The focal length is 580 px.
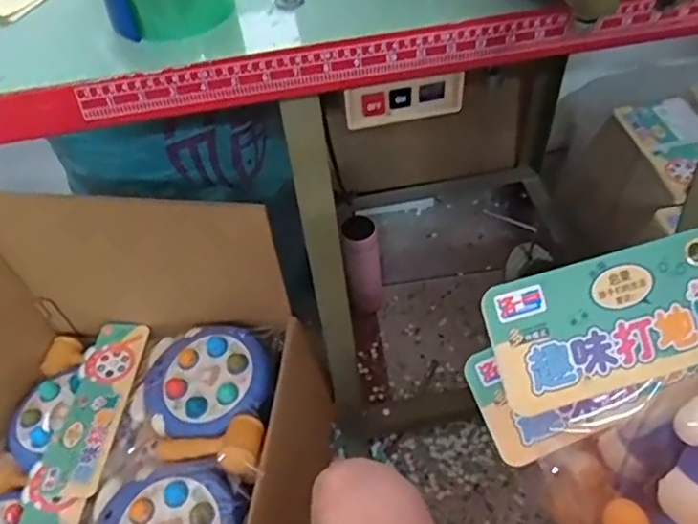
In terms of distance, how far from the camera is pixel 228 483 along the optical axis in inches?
24.95

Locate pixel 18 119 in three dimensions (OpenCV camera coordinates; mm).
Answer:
(-265, -114, 464)

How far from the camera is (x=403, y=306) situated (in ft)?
3.755

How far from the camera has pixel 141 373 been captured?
0.774m

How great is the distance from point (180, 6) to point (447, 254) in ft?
2.855

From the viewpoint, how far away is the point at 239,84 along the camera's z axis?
0.475m

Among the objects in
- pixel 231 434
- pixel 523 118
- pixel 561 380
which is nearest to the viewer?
pixel 561 380

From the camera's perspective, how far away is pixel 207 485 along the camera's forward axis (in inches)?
24.81

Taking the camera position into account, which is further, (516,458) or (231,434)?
(231,434)

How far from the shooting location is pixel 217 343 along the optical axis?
73.3 cm

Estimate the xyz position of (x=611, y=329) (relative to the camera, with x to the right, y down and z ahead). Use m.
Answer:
(0.134, 0.035, 0.297)

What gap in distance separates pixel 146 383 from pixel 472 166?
847 mm

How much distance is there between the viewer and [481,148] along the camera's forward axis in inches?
48.90

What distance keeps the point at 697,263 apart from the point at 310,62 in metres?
0.318

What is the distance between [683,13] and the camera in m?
0.486

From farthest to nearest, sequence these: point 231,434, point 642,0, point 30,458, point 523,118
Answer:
1. point 523,118
2. point 30,458
3. point 231,434
4. point 642,0

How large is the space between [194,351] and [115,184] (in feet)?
1.017

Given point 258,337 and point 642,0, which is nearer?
point 642,0

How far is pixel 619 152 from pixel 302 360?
2.281ft

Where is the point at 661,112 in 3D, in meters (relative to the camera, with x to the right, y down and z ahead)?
(0.566, -0.271, 1.052)

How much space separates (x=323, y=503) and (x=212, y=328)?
1.108 ft

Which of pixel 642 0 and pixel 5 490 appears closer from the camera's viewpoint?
pixel 642 0

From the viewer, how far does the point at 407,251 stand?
1.248 metres
